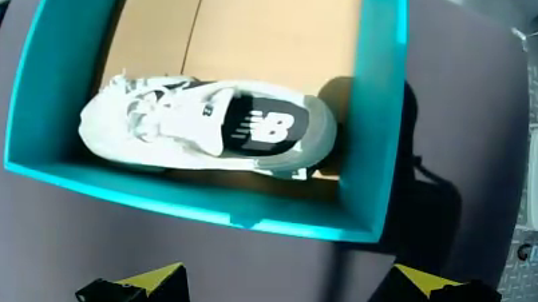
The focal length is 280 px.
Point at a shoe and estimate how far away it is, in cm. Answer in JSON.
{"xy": [161, 122], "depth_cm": 22.5}
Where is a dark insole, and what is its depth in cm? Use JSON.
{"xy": [262, 126], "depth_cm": 27.7}
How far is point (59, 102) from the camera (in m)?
0.26
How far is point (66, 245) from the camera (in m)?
0.32
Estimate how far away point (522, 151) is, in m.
0.34
